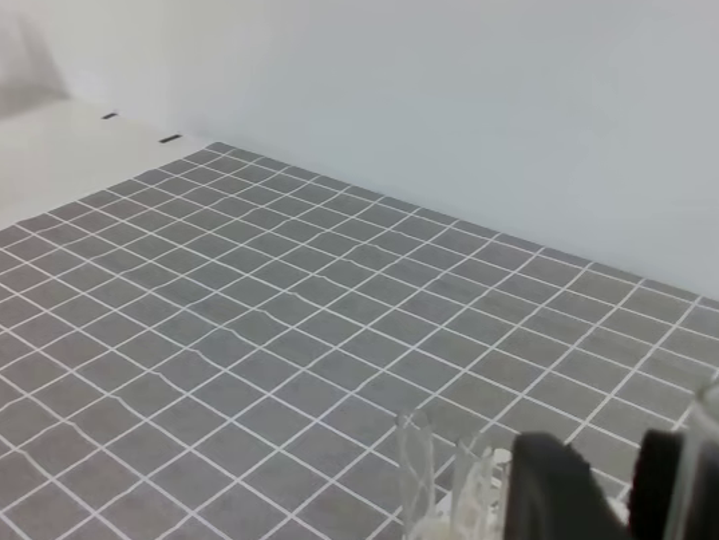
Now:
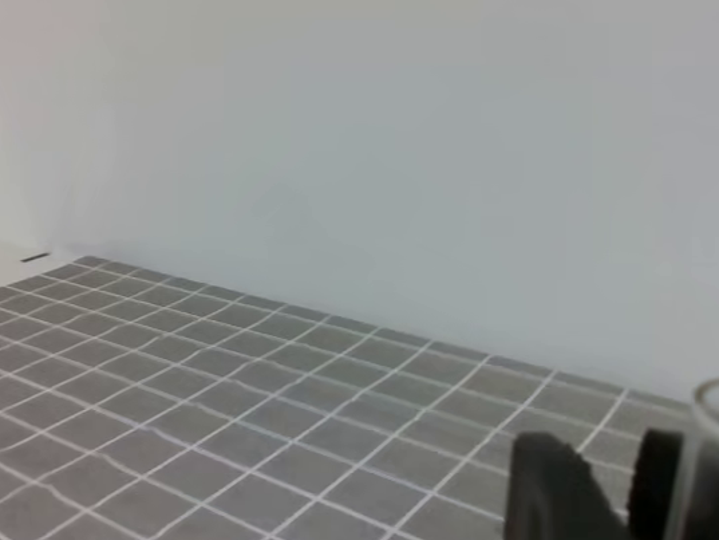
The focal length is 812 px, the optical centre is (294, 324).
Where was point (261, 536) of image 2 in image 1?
[378, 370]
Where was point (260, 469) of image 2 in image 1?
[373, 327]
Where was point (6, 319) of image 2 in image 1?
[166, 199]
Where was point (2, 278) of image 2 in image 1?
[150, 159]
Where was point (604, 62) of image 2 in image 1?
[650, 36]
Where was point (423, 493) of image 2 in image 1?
[486, 348]
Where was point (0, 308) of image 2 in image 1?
[159, 189]
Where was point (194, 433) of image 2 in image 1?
[324, 298]
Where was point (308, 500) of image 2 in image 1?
[407, 350]
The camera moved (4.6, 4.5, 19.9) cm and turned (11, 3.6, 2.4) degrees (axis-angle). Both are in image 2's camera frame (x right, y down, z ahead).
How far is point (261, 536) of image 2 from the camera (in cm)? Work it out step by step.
In image 1: (378, 370)
Lens distortion: small
Without the rotation = (378, 370) rotated by (-11, -3.6, -2.4) degrees = (334, 527)
Disparity in x = 334 - 261 = 73 px
Pixels from centre = 334 - 294 = 40 px
Depth = (focal length * move right - pixels from centre * move ahead) / disparity = (812 * 4.6 - 40 * 19.9) / 73 = (3735.2 - 796) / 73 = 2939.2 / 73 = 40.3 cm
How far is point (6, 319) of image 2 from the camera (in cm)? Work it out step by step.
In image 1: (166, 199)
Lens distortion: small
Without the rotation = (166, 199) rotated by (-11, -3.6, -2.4) degrees = (113, 362)
Disparity in x = 113 - 6 = 107 px
Pixels from centre = 113 - 294 = -181 px
Depth = (focal length * move right - pixels from centre * move ahead) / disparity = (812 * 4.6 - (-181) * 19.9) / 107 = (3735.2 - (-3601.9)) / 107 = 7337.1 / 107 = 68.6 cm
